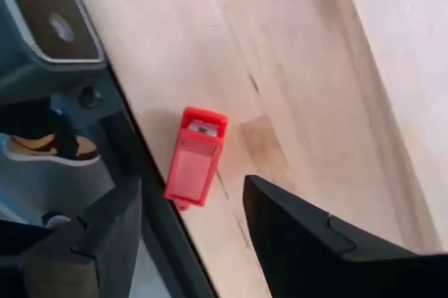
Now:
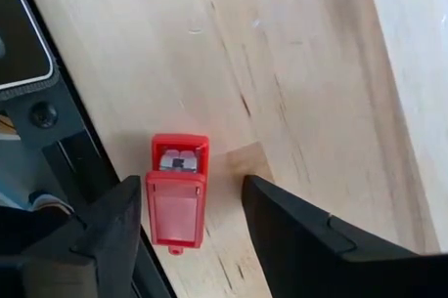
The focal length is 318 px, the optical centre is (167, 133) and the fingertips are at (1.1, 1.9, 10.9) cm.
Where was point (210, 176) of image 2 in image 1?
[226, 144]
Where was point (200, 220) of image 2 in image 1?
[210, 179]
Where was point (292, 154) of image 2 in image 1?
[295, 126]
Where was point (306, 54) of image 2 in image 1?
[302, 44]
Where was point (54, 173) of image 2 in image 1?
[98, 150]
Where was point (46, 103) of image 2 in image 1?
[92, 87]
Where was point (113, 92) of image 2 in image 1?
[147, 78]
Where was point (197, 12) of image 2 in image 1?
[213, 12]
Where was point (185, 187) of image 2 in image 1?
[206, 145]
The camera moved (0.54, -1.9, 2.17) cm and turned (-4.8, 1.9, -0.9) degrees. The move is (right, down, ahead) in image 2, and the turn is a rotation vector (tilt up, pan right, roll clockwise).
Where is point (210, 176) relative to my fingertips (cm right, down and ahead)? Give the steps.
In image 1: (226, 144)
Lens distortion: small
Corrected for the turn = (226, 144) rotated by (4.8, -1.9, 0.9) degrees = (215, 118)
Shift in y = 118 - 176 = -58 px
Pixels from centre = 118 - 133 = -15 px
Depth = (focal length × move down - pixels from centre × move ahead) / shift = (318 × (-1.9) - (-15) × 2.17) / (-58) = (-604.2 - (-32.55)) / (-58) = -571.65 / (-58) = 9.9 cm
Right of the camera = (x - centre x) × depth / focal length = (210 - 167) × 9.9 / 318 = 1.3 cm
Down from the camera = (y - centre y) × depth / focal length = (176 - 133) × 9.9 / 318 = 1.3 cm
Offset = (right, down, depth) - fingertips = (1.3, 1.3, 9.9) - (1.1, 1.9, 10.9) = (0.2, -0.6, -1.0) cm
Would the fingertips close on that exact spot? yes
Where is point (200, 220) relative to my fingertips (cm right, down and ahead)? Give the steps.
In image 1: (210, 179)
Lens distortion: small
Corrected for the turn = (210, 179) rotated by (4.8, -1.9, 0.9) degrees = (198, 153)
Shift in y = 153 - 220 = -67 px
Pixels from centre = 153 - 133 = 20 px
Depth = (focal length × move down - pixels from centre × move ahead) / shift = (318 × (-1.9) - 20 × 2.17) / (-67) = (-604.2 - 43.4) / (-67) = -647.6 / (-67) = 9.7 cm
Right of the camera = (x - centre x) × depth / focal length = (200 - 167) × 9.7 / 318 = 1.0 cm
Down from the camera = (y - centre y) × depth / focal length = (220 - 133) × 9.7 / 318 = 2.7 cm
Offset = (right, down, depth) - fingertips = (1.0, 2.7, 9.7) - (1.1, 1.9, 10.9) = (-0.1, 0.8, -1.2) cm
Would the fingertips close on that exact spot? yes
